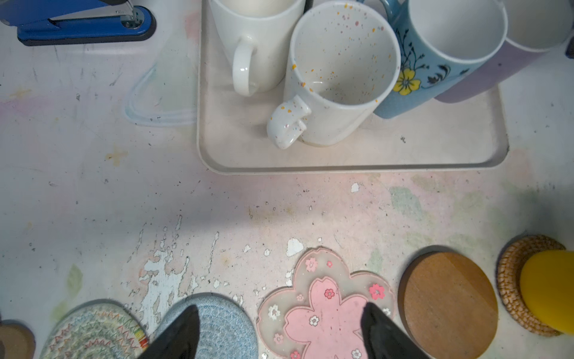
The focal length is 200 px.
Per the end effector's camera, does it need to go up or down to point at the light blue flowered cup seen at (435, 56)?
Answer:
Up.
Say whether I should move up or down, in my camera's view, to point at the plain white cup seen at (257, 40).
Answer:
Up.
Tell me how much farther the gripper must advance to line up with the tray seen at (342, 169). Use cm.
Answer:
About 17.0cm.
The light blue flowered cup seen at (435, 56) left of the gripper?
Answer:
No.
